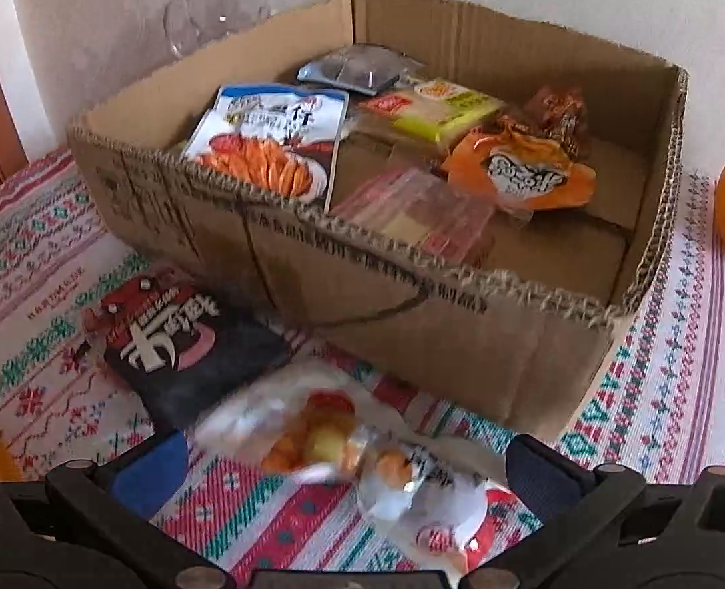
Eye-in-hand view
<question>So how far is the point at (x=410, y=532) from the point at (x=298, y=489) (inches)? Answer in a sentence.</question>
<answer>I'd say 1.6 inches.</answer>
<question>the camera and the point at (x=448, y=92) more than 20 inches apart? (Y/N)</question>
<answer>N</answer>
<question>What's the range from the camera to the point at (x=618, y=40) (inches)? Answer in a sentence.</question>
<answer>The camera is 10.8 inches from the point at (x=618, y=40).</answer>
